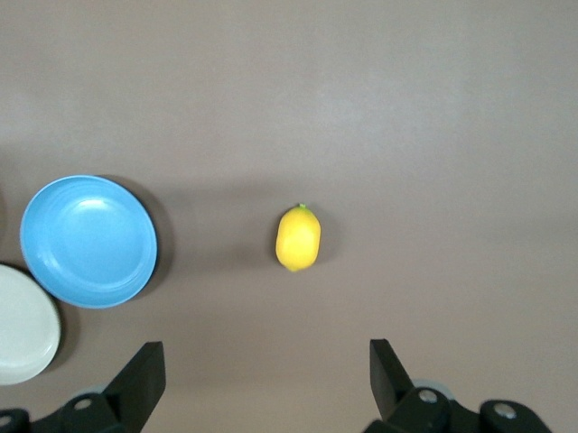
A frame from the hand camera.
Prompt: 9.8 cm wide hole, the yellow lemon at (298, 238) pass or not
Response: Yep

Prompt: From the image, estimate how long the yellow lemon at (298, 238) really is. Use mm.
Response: 89 mm

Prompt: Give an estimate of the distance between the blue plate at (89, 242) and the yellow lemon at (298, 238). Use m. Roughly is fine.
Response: 0.31 m

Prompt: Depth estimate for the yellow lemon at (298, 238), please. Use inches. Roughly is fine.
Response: 18 in

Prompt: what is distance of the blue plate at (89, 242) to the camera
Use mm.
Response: 510 mm

